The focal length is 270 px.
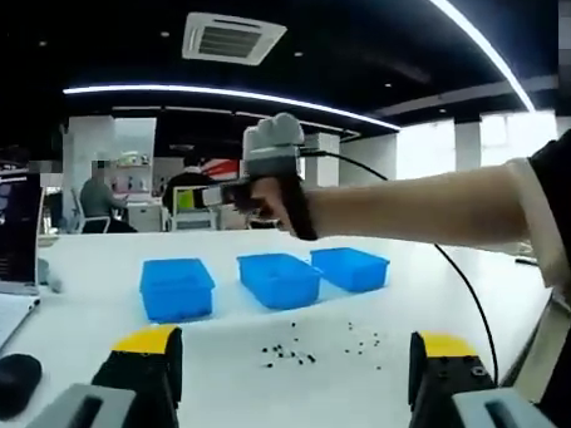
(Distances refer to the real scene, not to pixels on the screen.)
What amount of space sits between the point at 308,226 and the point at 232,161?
487.7cm

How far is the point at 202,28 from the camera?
190.3 centimetres

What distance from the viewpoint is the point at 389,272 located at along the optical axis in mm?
630

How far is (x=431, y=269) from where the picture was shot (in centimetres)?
65.0

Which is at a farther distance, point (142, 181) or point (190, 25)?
point (142, 181)

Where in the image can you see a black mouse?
(13,382)

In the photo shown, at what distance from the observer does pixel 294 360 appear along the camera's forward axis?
0.924 ft

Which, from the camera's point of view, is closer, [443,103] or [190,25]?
[190,25]

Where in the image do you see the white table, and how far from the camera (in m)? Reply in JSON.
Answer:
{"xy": [245, 416], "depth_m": 0.187}

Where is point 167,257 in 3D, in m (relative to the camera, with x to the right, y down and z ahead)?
(-0.341, 0.127, 0.705)

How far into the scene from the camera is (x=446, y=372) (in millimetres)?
67

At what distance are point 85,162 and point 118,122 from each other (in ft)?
2.911

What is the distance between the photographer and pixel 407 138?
189.74 inches

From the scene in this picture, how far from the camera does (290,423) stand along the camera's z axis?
180 mm

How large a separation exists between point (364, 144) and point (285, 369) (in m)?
5.722

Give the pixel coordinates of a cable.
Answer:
(471, 290)

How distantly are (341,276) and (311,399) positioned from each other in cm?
33.6

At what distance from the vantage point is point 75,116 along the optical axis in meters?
3.351

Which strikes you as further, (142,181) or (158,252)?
(142,181)

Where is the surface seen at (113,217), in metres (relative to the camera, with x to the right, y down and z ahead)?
(-1.793, 0.038, 2.343)
